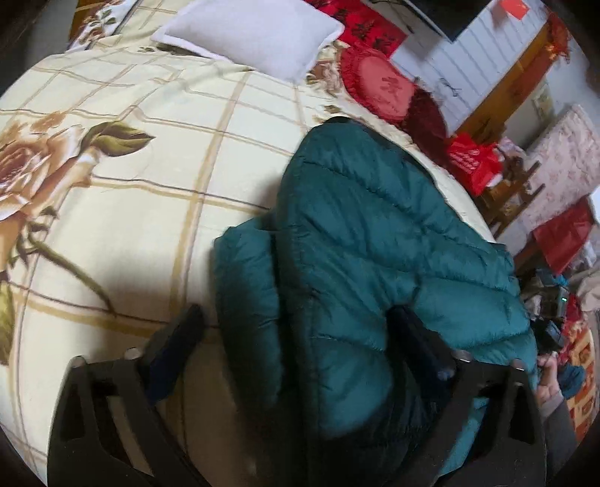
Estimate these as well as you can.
<question>how far is it the spot at (308, 420) to the spot at (133, 290)
(1) 10.6 cm
(2) 3.1 cm
(3) 7.0 cm
(4) 4.7 cm</question>
<answer>(1) 10.6 cm</answer>
<question>I want to know how far the spot at (133, 290) is from the camera.
(1) 10.0 cm
(2) 4.6 cm
(3) 21.7 cm</question>
<answer>(1) 10.0 cm</answer>
<question>Looking at this photo, what's the depth of the spot at (108, 335)?
(1) 8.0 cm
(2) 15.4 cm
(3) 4.2 cm
(4) 2.2 cm</question>
<answer>(1) 8.0 cm</answer>
<question>At what distance from the camera does the spot at (214, 123) appear?
(1) 46.8 cm
(2) 21.4 cm</question>
<answer>(2) 21.4 cm</answer>
<question>please estimate depth for the spot at (308, 420)
(1) 6.3 cm
(2) 13.8 cm</question>
<answer>(1) 6.3 cm</answer>
<question>Is the spot at (145, 87) more remote from the camera than the spot at (108, 269)?
(1) Yes
(2) No</question>
<answer>(1) Yes</answer>
